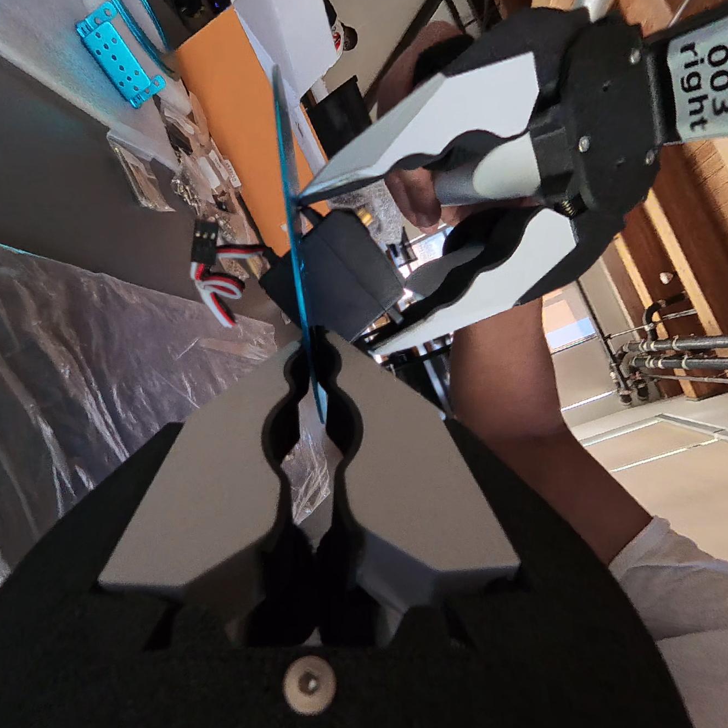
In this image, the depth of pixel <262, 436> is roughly 8.8 centimetres.
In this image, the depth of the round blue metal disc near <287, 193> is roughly 11.1 centimetres.
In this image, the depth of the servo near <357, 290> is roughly 15.7 centimetres.
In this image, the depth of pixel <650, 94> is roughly 20.3 centimetres.
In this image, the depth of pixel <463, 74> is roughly 16.1 centimetres.
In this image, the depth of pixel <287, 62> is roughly 75.7 centimetres.
